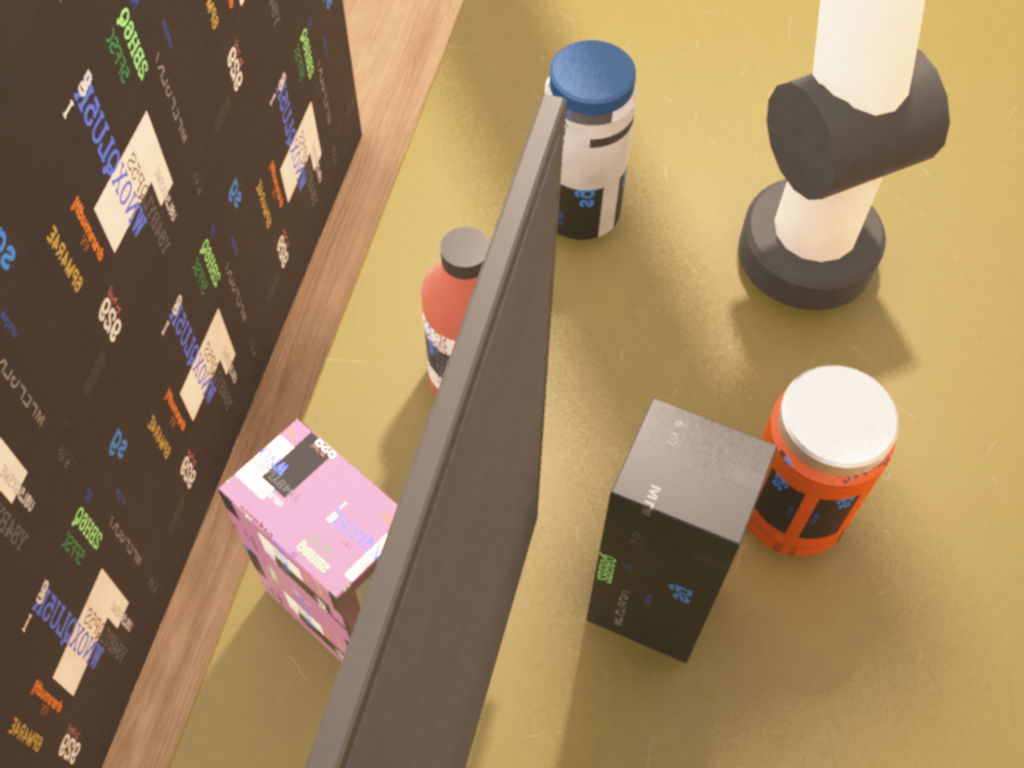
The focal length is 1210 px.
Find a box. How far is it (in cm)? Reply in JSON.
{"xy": [675, 527], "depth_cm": 60.3}
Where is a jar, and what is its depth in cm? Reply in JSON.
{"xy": [593, 134], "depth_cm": 81.0}
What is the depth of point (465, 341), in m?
0.348
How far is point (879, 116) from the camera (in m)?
0.747
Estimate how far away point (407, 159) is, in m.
0.957
